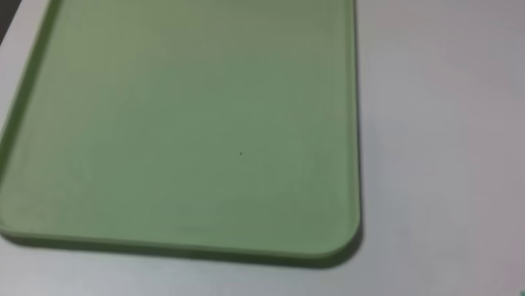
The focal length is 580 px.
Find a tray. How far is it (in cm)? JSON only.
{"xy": [183, 103], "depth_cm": 46.6}
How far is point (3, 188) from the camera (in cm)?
42.3
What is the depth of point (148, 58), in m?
0.49
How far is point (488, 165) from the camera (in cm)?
43.4
